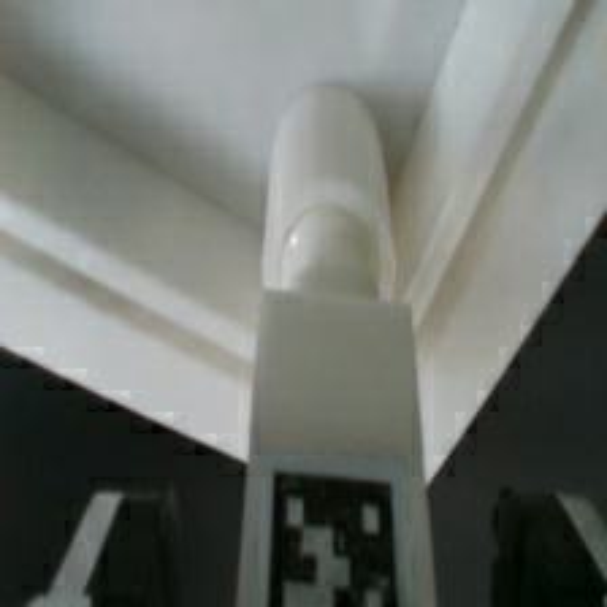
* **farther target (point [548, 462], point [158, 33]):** point [548, 462]
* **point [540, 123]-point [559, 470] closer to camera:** point [540, 123]
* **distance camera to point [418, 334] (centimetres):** 11.3
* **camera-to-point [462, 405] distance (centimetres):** 12.4
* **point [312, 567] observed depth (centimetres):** 6.1
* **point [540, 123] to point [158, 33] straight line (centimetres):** 9.1
